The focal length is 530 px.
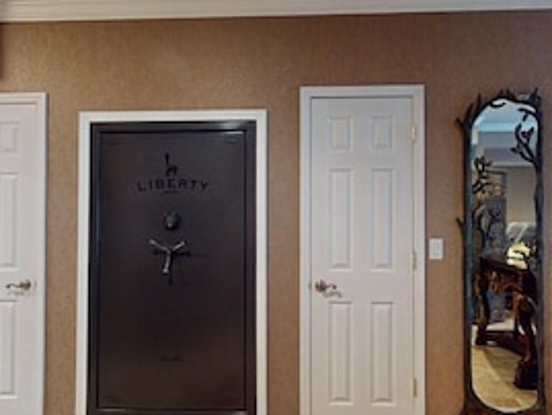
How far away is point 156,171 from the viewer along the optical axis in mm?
3360

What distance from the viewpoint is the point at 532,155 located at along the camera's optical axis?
3.01 metres

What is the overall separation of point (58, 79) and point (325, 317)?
2.22m

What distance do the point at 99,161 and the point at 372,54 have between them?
5.91 ft

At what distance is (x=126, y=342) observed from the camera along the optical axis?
3342mm

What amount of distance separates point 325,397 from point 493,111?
197 centimetres

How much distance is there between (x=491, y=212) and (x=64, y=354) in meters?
2.73

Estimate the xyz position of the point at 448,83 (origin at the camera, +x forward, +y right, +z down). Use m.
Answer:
(3.12, 1.05, -0.74)

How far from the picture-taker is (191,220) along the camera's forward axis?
332 cm

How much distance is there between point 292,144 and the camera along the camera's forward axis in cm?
324

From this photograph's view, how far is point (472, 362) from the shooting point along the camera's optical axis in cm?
302

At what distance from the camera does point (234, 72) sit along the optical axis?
332 centimetres

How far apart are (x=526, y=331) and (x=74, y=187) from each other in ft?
9.41

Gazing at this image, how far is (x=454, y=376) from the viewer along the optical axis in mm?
3032

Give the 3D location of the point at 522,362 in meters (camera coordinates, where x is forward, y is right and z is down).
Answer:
(2.98, 1.46, 0.91)

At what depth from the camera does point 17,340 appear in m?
3.42

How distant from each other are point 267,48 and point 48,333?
221cm

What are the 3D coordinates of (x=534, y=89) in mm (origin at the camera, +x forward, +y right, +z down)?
(3039, 1541, -696)
